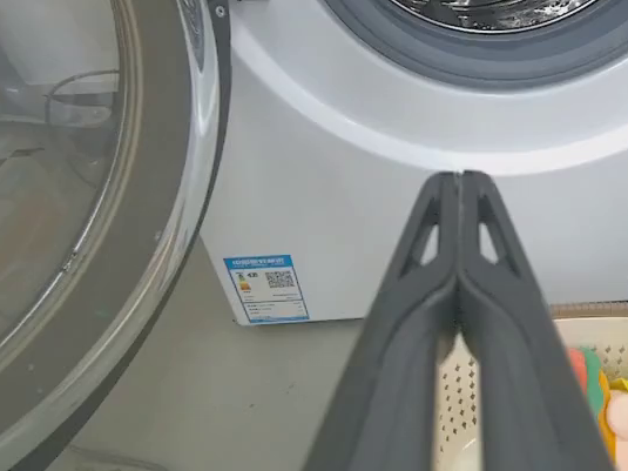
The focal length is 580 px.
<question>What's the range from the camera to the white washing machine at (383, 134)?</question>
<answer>0.507 m</answer>
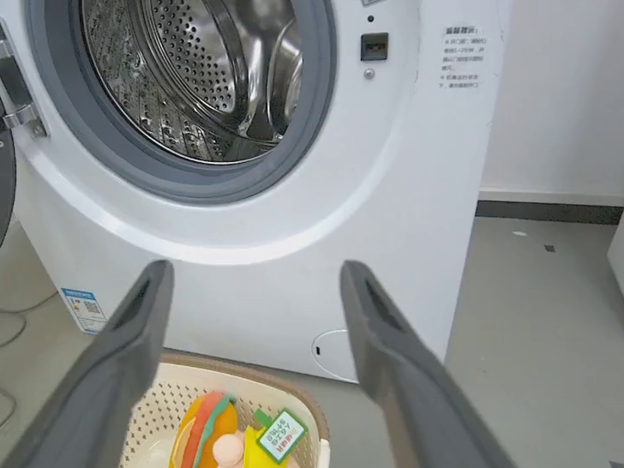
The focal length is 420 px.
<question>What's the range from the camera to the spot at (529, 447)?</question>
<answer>0.565 m</answer>
